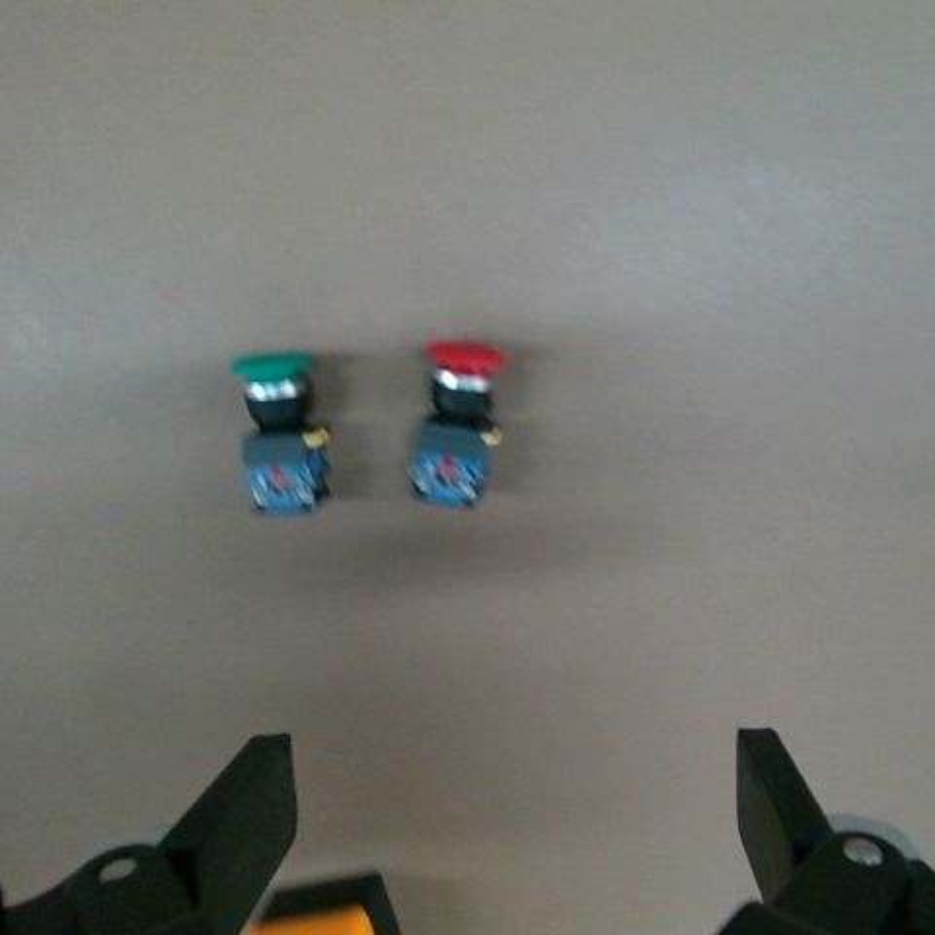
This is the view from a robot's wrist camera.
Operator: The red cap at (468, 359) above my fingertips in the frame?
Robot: Yes.
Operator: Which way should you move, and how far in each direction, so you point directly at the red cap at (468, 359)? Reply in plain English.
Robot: Translate 0.035 m left and 0.090 m up.
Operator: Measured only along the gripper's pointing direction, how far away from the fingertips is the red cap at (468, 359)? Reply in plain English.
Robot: Still 0.216 m.
